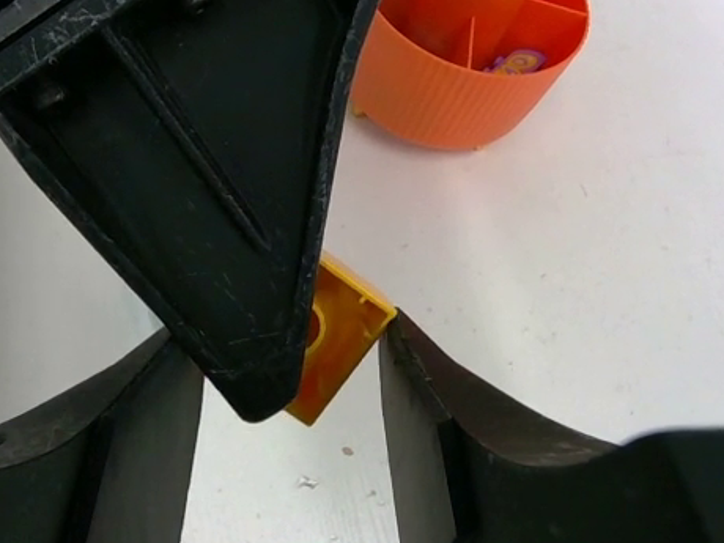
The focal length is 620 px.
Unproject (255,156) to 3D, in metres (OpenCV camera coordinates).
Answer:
(-0.019, -0.021, 0.112)

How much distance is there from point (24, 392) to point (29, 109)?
0.254 m

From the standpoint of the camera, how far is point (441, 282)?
0.391 meters

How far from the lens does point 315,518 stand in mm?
318

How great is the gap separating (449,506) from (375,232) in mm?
317

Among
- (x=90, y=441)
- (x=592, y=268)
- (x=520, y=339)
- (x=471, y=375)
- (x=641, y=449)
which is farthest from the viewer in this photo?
(x=592, y=268)

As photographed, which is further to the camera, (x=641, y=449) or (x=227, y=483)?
(x=227, y=483)

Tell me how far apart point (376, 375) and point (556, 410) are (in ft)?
0.357

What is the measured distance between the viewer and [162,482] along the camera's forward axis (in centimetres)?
11.2

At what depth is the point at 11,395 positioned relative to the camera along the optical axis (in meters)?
0.303

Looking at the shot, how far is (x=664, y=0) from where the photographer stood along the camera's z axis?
0.567 meters

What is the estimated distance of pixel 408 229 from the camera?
0.402m

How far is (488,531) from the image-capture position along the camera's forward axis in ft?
0.212

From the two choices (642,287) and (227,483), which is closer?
(227,483)

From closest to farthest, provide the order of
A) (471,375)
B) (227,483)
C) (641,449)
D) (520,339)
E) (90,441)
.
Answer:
(641,449) < (90,441) < (471,375) < (227,483) < (520,339)

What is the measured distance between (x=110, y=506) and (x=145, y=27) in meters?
0.076

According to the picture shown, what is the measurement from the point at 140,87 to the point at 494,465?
80 mm

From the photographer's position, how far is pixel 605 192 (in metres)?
0.455

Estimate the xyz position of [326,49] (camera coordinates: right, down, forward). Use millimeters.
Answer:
(-6, -40, 109)

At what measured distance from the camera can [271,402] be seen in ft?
0.416

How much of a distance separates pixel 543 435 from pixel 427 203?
1.123 feet

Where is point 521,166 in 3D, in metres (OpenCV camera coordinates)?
(0.112, -0.075, 0.446)

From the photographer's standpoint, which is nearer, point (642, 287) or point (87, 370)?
point (87, 370)
